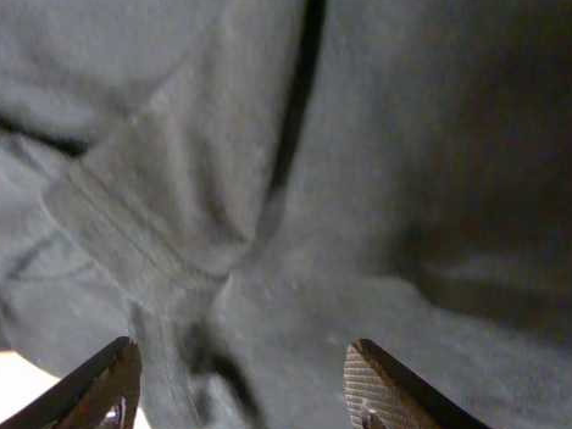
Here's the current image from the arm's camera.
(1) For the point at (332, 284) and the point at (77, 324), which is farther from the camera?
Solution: The point at (77, 324)
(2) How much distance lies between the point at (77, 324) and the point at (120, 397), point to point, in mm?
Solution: Around 194 millimeters
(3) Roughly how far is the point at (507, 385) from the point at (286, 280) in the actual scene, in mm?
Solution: Around 80 millimeters
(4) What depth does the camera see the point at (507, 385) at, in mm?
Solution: Around 135 millimeters
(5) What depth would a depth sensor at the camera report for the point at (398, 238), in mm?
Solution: Around 133 millimeters
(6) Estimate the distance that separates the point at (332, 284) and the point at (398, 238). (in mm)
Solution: Around 31 millimeters
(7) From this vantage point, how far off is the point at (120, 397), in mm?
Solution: Around 78 millimeters
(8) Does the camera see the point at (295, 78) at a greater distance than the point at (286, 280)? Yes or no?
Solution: No
